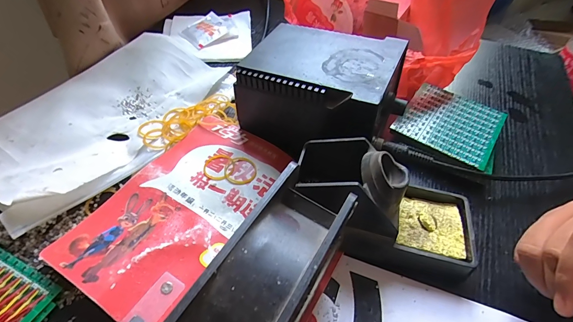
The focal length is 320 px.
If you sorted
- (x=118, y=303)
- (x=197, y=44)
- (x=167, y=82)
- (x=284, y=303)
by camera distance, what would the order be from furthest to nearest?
1. (x=197, y=44)
2. (x=167, y=82)
3. (x=118, y=303)
4. (x=284, y=303)

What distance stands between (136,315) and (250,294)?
0.143 meters

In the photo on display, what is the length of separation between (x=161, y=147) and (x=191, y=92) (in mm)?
90

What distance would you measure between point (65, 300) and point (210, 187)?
0.450ft

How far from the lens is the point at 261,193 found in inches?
11.66

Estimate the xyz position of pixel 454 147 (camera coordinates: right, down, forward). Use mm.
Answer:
(169, -14, 322)

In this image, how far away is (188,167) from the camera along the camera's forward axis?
309 mm

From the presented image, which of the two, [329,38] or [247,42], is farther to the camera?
[247,42]

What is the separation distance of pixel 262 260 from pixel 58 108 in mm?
344

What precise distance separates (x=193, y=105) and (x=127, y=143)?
0.278 feet

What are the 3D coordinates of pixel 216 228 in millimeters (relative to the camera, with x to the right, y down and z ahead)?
(-60, 58, 272)

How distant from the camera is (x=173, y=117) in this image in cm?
35.4

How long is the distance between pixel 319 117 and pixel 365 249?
121 mm

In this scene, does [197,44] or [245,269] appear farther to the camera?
[197,44]

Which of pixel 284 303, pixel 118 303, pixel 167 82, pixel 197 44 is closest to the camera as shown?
pixel 284 303

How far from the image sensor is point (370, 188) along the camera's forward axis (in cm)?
22.5

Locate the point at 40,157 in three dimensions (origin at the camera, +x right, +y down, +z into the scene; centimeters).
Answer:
(-23.6, -0.4, 30.2)

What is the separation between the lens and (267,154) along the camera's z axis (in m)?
0.324

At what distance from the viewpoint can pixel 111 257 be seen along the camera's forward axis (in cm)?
23.9

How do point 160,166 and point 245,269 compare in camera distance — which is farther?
point 160,166

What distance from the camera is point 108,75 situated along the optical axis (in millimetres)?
394

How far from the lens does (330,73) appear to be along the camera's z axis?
11.02 inches

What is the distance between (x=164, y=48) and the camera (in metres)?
0.414
